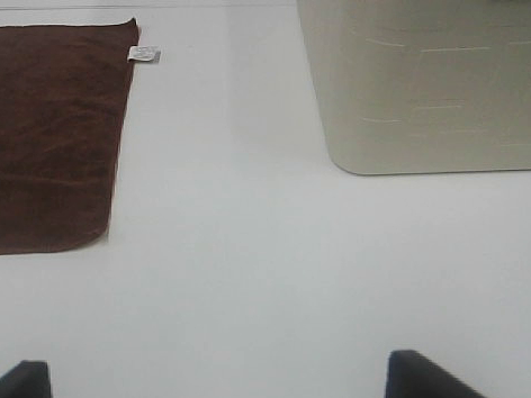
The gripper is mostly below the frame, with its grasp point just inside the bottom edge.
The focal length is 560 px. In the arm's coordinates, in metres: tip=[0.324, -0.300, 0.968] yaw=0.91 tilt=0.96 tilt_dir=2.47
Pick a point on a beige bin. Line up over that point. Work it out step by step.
Beige bin: pixel (439, 90)
Spot straight below the gripper: below the picture
Offset right in the picture ≈ 0.175 m
Offset up in the picture ≈ 0.288 m
Picture right, in the arm's axes = (cos(yaw), sin(yaw)) = (cos(0.91), sin(0.91)) = (0.614, 0.790)
Picture up, in the arm's axes = (-sin(yaw), cos(yaw)) = (-0.790, 0.614)
Move = offset right × picture right + offset up × picture up = 0.175 × (0.614, 0.790) + 0.288 × (-0.790, 0.614) = (-0.120, 0.315) m
New position = tip + move = (0.324, -0.300) + (-0.120, 0.315) = (0.204, 0.015) m
Length of the move = √((-0.120)² + 0.315²) = 0.337 m
Already lined up (within 0.02 m)? 0.337 ≥ 0.02, so no
